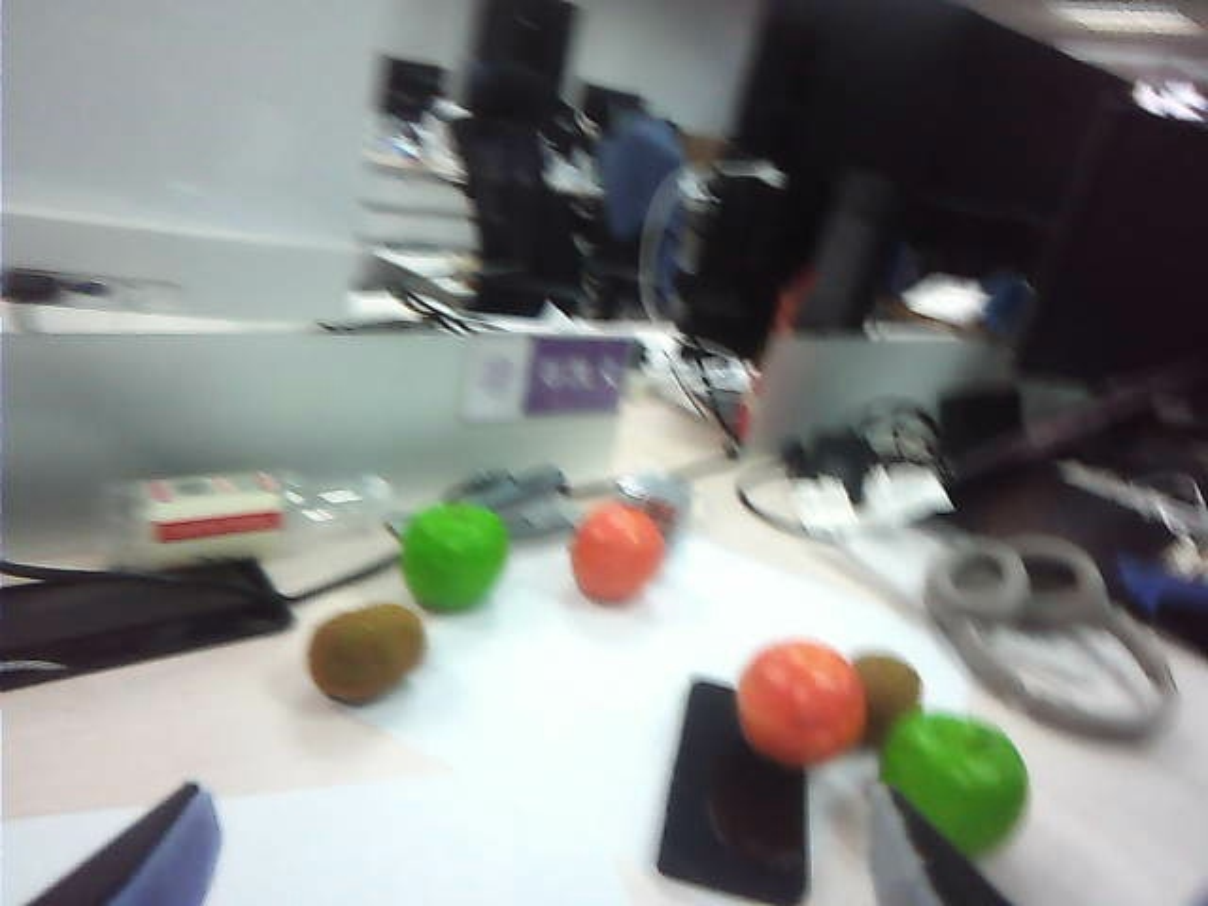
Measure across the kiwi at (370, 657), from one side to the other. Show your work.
Actual size ≈ 5.2 cm
Edge pixels: (348, 612), (387, 690)
Size in the image = sqrt((387 - 348)^2 + (690 - 612)^2) = 87 px
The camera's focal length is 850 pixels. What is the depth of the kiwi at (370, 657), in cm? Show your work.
Distance = focal length * actual size / size in the image = 850 * 5.2 / 87 = 50.8 cm
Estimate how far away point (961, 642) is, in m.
0.697
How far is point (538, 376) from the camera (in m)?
0.796
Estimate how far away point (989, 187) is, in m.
1.209
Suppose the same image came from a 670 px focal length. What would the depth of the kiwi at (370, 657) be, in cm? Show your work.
Distance = focal length * actual size / size in the image = 670 * 5.2 / 87 = 40.0 cm
